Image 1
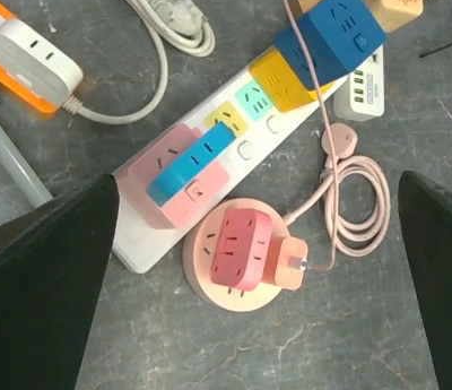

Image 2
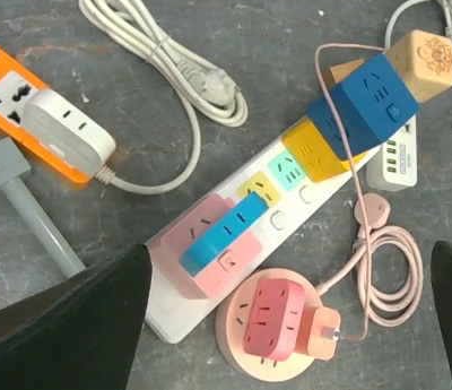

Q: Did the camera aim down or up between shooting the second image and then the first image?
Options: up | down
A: down
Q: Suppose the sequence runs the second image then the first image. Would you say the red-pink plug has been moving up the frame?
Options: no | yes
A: yes
